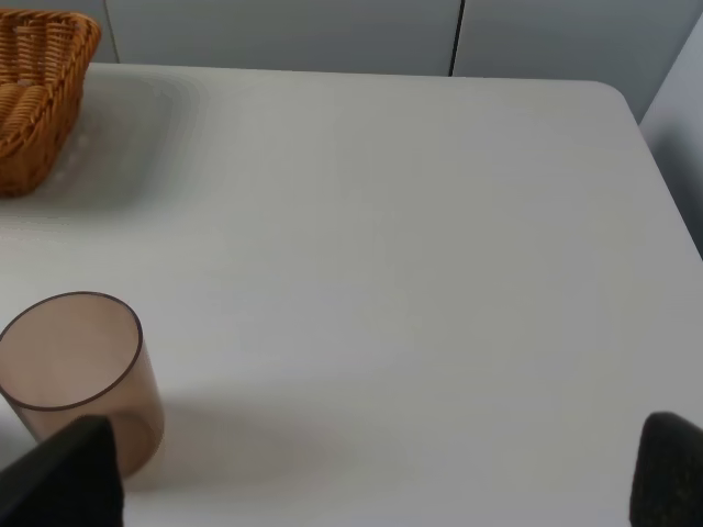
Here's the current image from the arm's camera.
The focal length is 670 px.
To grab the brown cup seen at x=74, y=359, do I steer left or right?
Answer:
left
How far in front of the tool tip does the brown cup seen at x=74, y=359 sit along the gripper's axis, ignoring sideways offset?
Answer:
0.225 m
